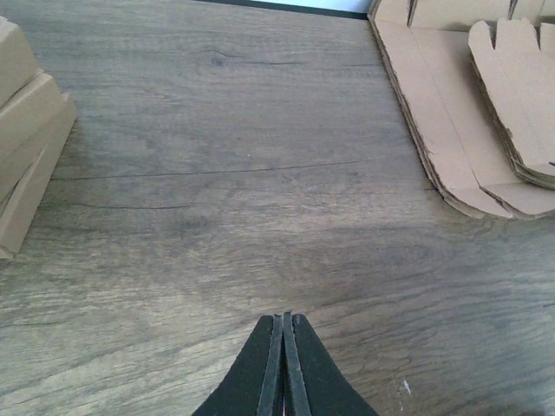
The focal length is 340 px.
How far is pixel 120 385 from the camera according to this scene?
23.5cm

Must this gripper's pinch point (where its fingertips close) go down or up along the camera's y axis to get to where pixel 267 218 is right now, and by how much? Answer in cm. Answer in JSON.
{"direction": "up", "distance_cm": 2.7}

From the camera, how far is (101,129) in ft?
1.00

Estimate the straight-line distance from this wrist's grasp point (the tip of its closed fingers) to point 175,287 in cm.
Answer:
19.5

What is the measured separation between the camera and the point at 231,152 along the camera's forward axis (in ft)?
1.08

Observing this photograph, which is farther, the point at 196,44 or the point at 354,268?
the point at 196,44

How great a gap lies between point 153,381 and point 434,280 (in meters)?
0.26

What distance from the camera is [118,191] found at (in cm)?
28.7

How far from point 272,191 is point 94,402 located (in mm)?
213

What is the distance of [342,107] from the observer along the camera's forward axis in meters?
0.39

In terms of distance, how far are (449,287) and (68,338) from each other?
33.2 centimetres

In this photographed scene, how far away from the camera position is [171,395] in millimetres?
241

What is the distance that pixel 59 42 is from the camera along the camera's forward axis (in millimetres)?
327

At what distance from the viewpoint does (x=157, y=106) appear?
32.8cm

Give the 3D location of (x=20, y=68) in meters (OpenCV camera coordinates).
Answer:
(-0.142, -0.078, 0.184)

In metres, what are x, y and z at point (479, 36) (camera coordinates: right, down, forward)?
(0.269, -0.235, 0.454)

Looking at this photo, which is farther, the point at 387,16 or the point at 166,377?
the point at 387,16

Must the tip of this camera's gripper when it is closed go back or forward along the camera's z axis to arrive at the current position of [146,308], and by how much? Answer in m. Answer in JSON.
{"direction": "forward", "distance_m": 0.163}

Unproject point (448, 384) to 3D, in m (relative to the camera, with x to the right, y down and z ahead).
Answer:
(0.148, 0.153, 0.297)

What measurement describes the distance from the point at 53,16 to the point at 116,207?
221 mm

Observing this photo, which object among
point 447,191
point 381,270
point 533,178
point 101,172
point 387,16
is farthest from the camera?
point 387,16

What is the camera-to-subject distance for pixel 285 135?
35.4 centimetres

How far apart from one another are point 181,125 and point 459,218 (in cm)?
30.9

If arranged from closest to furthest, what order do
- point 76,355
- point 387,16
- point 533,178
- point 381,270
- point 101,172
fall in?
point 76,355 → point 101,172 → point 381,270 → point 533,178 → point 387,16

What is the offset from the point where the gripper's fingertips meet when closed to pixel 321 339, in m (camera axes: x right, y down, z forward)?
(0.033, 0.073, 0.188)

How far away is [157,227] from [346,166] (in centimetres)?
19.8

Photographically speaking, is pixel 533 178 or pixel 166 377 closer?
pixel 166 377
